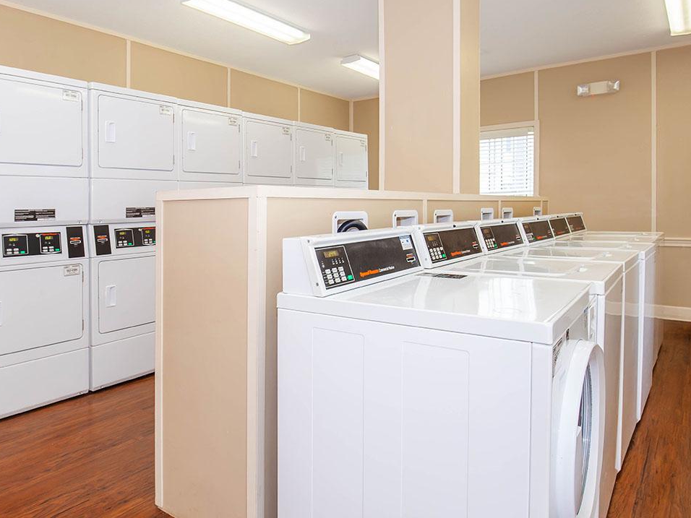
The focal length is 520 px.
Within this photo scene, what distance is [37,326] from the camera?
311 cm

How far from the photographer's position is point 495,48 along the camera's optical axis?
5428 mm

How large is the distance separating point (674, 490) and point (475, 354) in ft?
5.57

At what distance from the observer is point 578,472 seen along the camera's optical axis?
1.35 m

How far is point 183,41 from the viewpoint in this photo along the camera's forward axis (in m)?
5.10

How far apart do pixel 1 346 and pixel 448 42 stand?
3239 mm

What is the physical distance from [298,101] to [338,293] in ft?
19.2

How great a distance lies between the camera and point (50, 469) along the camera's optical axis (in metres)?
2.36

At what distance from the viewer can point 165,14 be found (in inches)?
174

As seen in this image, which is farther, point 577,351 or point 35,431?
point 35,431

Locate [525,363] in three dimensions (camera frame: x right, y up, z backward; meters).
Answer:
(0.38, -0.22, -1.10)

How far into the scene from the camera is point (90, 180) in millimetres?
3355

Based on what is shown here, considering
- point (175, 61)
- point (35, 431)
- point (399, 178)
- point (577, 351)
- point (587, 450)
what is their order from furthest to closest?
point (175, 61) → point (399, 178) → point (35, 431) → point (587, 450) → point (577, 351)

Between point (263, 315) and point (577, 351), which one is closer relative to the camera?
point (577, 351)

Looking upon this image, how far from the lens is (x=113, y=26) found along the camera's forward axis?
15.3ft

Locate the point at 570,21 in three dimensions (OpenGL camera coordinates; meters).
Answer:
(2.03, 2.14, -4.68)

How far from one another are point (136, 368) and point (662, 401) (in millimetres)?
3472

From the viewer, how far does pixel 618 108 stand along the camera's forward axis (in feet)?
18.6

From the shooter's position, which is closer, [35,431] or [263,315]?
[263,315]

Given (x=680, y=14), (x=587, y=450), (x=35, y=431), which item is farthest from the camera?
(x=680, y=14)

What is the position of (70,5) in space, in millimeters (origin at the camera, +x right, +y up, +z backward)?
(-2224, 2050, -4183)

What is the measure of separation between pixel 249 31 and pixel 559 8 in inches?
108

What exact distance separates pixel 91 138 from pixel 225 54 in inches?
104
